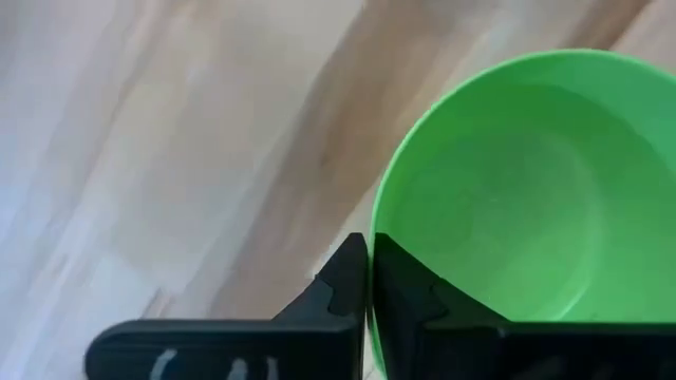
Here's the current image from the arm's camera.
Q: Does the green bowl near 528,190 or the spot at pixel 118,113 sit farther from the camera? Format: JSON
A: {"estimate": "spot at pixel 118,113"}
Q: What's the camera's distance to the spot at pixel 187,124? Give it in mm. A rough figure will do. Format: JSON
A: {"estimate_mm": 159}
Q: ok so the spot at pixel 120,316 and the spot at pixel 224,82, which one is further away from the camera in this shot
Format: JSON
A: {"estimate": "spot at pixel 120,316"}
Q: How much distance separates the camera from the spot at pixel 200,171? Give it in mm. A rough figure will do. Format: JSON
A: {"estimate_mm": 163}
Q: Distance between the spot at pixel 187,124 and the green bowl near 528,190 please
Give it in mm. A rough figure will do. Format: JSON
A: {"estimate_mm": 152}
